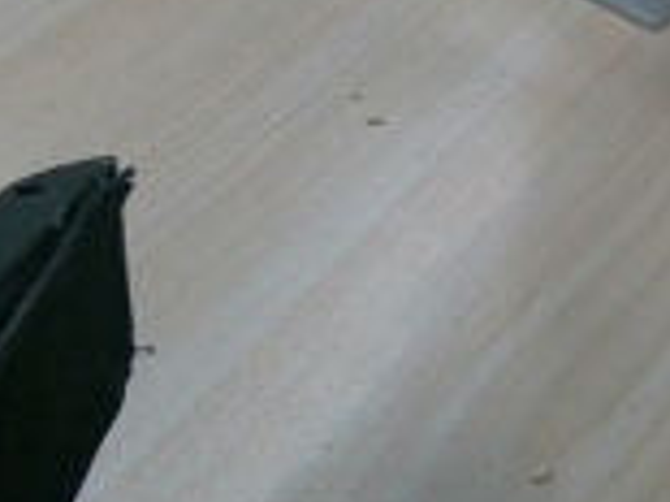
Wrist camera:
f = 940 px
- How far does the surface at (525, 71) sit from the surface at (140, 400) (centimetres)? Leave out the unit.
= 9.3
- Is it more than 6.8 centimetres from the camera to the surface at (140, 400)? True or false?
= true
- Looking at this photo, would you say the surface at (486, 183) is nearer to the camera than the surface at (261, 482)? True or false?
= false
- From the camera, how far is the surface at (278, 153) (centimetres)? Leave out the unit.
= 17.2
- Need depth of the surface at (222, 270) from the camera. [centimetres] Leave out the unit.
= 16.1
